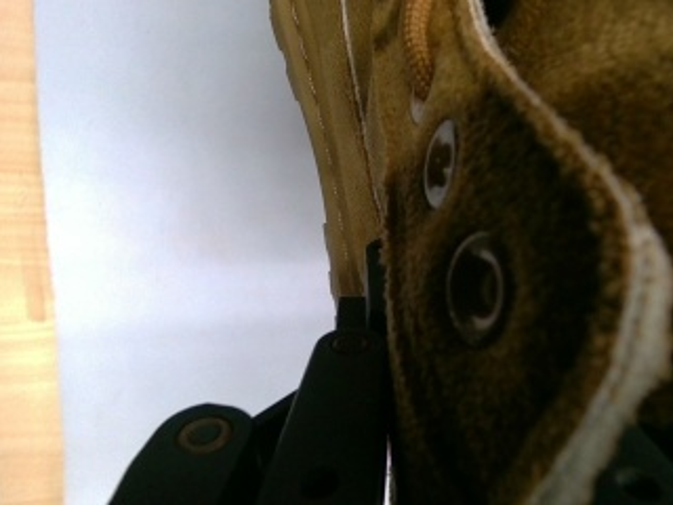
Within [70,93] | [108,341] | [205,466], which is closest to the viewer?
[205,466]

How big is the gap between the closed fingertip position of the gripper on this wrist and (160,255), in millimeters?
211

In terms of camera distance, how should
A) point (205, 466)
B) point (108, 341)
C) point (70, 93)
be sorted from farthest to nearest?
point (108, 341)
point (70, 93)
point (205, 466)

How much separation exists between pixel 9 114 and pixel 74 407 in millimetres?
175

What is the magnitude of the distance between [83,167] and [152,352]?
0.116 m

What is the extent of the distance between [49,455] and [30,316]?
92 mm

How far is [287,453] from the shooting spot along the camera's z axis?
0.205 feet

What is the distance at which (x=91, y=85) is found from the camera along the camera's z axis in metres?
0.263

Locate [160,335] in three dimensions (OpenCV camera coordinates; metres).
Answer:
(-0.107, 0.051, 0.292)

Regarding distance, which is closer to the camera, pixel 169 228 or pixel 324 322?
pixel 169 228

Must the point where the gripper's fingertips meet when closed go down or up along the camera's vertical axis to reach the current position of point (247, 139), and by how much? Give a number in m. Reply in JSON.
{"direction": "up", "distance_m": 0.075}

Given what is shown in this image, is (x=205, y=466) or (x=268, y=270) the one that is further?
(x=268, y=270)

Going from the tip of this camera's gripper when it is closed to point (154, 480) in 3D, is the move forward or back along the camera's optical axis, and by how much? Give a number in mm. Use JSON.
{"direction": "back", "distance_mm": 52}

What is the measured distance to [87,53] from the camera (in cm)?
26.0

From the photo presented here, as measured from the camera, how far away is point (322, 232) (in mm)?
297

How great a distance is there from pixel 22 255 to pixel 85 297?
48 mm

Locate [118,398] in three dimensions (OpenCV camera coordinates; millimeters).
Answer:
(-134, 91, 294)

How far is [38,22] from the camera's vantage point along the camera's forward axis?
257 mm

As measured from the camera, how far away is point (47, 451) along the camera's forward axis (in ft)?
1.006

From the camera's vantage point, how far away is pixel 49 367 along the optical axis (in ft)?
0.985

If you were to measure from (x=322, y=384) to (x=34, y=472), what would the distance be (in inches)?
12.71

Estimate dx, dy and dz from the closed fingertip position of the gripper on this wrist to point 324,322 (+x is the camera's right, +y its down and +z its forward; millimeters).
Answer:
(-26, 40, 195)

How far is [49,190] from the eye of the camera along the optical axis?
27.0 cm

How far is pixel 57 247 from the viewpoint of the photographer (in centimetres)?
27.5

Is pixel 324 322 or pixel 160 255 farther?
pixel 324 322

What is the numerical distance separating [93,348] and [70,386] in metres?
0.027

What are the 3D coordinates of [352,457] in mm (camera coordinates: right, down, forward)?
(2, 28, 61)
